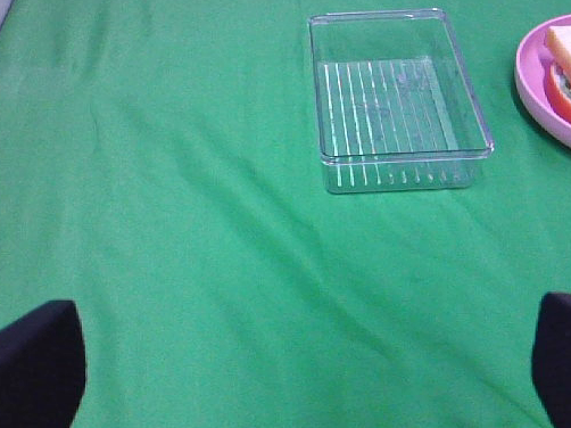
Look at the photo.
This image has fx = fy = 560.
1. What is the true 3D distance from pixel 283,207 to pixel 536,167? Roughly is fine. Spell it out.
two hundred eighteen millimetres
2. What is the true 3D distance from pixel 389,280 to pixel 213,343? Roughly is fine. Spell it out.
one hundred thirty-two millimetres
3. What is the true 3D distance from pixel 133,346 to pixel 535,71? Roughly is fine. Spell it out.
four hundred thirty-one millimetres
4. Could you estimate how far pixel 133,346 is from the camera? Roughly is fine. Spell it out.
three hundred eighty-seven millimetres
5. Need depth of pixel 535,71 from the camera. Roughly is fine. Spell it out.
five hundred twenty-six millimetres
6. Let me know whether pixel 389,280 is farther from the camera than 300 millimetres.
yes
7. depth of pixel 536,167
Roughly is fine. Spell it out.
four hundred seventy millimetres
